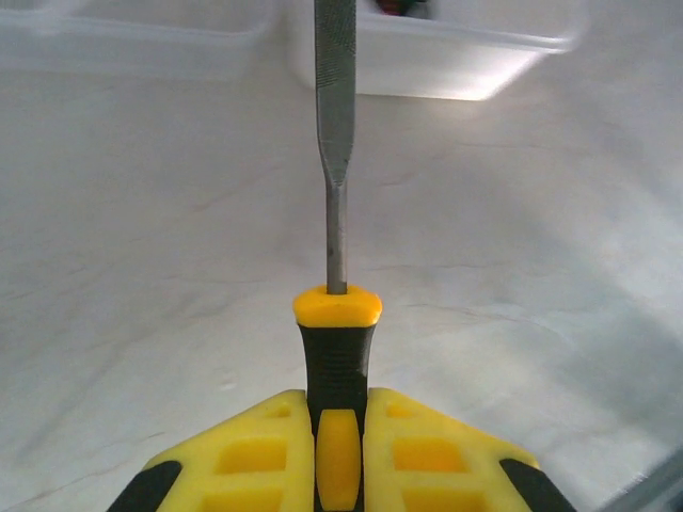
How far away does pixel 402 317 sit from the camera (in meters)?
0.243

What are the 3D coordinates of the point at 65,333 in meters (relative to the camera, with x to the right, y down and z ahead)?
(-0.127, 0.036, 0.195)

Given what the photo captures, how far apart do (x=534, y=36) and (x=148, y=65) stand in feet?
0.673

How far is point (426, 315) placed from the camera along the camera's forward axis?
9.75 inches

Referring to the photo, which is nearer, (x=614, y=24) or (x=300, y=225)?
(x=300, y=225)

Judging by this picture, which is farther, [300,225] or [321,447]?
[300,225]

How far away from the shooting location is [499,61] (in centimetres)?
23.2

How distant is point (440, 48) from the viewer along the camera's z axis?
21.4cm

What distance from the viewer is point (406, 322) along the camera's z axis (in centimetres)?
24.3

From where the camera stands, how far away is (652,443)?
0.907ft

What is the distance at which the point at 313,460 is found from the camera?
6.7cm

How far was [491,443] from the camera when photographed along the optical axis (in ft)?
0.221

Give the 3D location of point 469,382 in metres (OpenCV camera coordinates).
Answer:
(0.079, 0.074, 0.247)

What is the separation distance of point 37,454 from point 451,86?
0.960 feet

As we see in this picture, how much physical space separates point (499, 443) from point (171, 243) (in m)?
0.189

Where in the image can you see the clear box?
[470,64]

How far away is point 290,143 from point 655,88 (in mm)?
314

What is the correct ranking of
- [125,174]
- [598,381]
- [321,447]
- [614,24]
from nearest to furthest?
[321,447]
[125,174]
[598,381]
[614,24]
